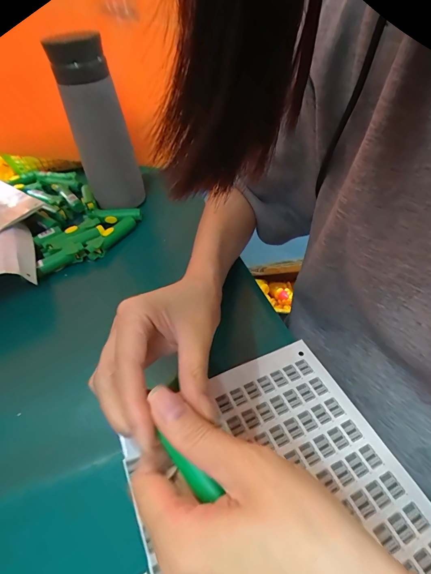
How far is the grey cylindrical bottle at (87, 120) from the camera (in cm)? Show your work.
Edges: (69, 33), (127, 208)
True size ≈ 23.9 cm
Apparent size = √((127 - 69)² + (208 - 33)²) = 184 px
Focal length ≈ 320 px
Depth = focal length × true size / apparent size = 320 × 23.9 / 184 = 41.6 cm
